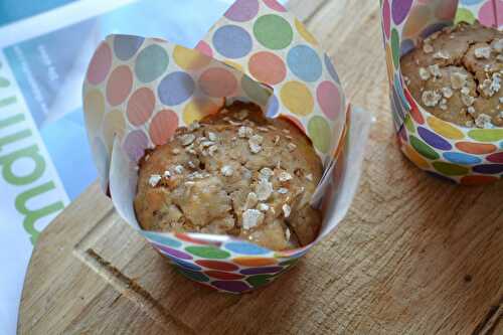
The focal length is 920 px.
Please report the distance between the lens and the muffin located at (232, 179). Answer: approximately 33 centimeters
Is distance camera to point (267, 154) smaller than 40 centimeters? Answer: yes
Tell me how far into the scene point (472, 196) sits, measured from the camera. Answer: approximately 38 centimeters
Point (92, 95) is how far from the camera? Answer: approximately 33 centimeters
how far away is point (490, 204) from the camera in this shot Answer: approximately 38 centimeters
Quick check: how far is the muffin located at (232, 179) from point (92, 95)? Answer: approximately 6 centimeters
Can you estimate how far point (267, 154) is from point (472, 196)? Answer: approximately 9 centimeters
